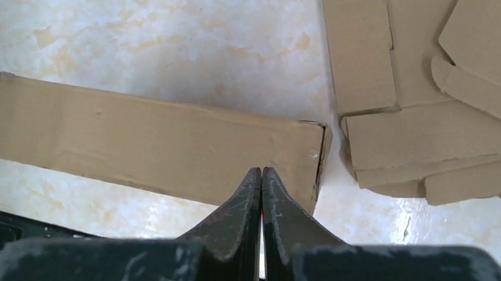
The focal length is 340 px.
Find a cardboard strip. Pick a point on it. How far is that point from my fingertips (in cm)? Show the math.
Where the fingertips would meet: pixel (262, 173), depth ≈ 14.9 cm
Cardboard strip: pixel (353, 1), depth ≈ 35.2 cm
Forward = object depth - fingertip depth = 35.2 - 14.9 = 20.3 cm
Right of the fingertips ≈ 8.9 cm
Down from the fingertips ≈ -14.9 cm
Total distance = sqrt(forward^2 + right^2 + down^2) = sqrt(20.3^2 + 8.9^2 + (-14.9)^2) = 26.7 cm
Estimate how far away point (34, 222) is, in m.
0.447
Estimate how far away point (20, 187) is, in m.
0.453
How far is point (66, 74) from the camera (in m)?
0.448
